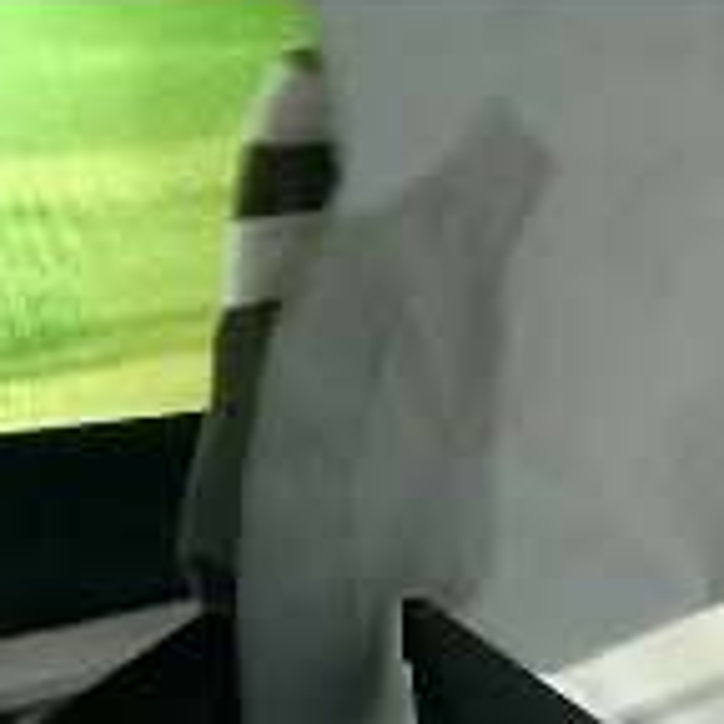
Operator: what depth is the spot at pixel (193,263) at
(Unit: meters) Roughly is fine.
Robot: 0.16 m
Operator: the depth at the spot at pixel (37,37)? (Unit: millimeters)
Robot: 133 mm
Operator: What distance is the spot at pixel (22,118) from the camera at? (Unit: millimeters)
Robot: 136 mm
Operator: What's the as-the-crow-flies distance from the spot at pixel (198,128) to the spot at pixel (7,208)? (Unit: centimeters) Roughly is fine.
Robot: 3 cm
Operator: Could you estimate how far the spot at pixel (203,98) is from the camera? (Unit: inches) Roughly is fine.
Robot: 6 in
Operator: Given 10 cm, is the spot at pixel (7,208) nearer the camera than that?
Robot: no
